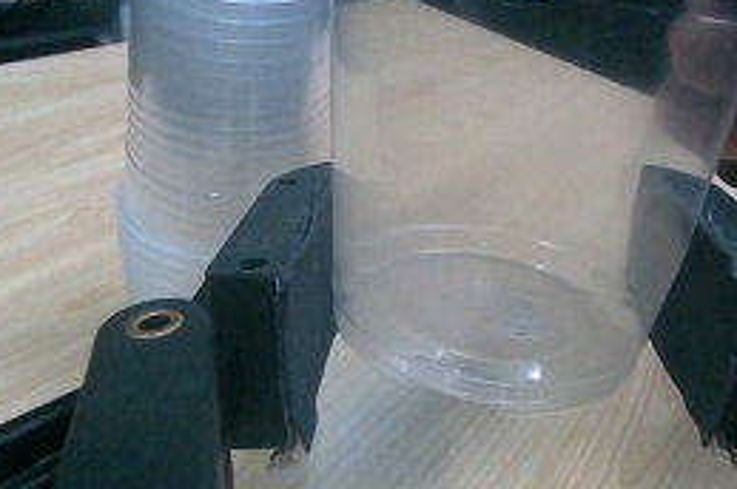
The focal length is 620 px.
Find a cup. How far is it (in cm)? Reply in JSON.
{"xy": [553, 21], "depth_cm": 6.6}
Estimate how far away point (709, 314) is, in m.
0.084
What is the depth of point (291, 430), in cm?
8.2
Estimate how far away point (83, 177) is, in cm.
34.6
